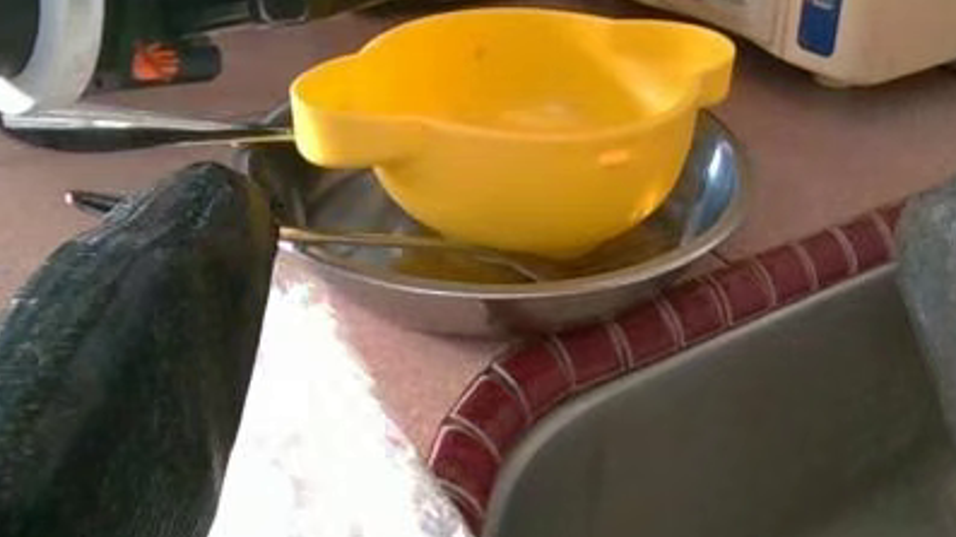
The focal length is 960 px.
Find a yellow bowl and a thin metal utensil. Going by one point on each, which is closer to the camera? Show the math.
Yellow bowl: at (574, 92), depth ≈ 36.0 cm
Thin metal utensil: at (509, 261), depth ≈ 29.4 cm
Depths: 29.4 < 36.0
Closer: thin metal utensil
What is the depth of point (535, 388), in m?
0.271
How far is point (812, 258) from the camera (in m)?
0.328
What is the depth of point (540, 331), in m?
0.277
